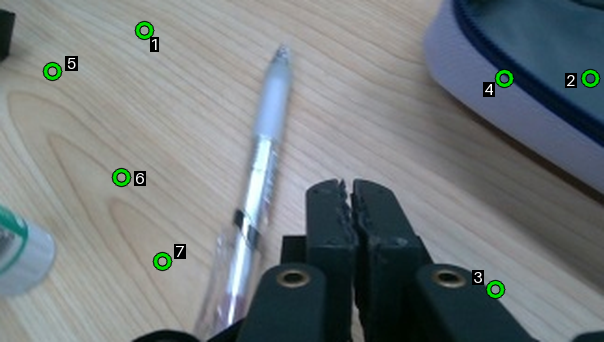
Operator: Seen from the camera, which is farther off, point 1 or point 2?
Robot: Point 1
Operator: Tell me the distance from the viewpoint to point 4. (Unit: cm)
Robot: About 11.5 centimetres
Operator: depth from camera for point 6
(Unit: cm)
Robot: About 16.1 centimetres
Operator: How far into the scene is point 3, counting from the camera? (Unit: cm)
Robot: About 12.2 centimetres
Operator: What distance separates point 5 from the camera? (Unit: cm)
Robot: About 19.9 centimetres
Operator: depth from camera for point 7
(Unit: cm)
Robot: About 14.0 centimetres
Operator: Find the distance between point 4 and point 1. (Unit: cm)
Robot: About 17.2 centimetres
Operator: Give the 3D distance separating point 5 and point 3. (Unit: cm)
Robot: About 21.3 centimetres
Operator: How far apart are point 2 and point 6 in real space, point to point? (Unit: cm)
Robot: About 18.2 centimetres
